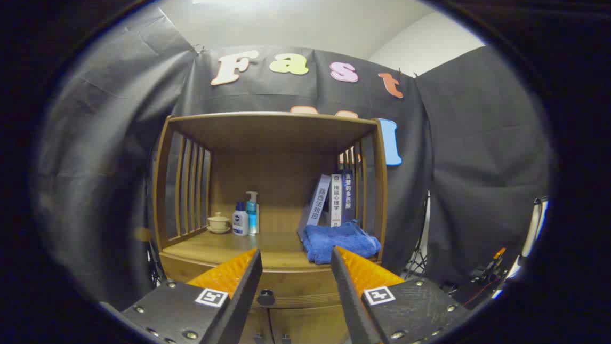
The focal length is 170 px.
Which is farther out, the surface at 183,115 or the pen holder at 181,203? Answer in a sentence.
The camera can't see the pen holder from here.
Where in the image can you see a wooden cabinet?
273,144
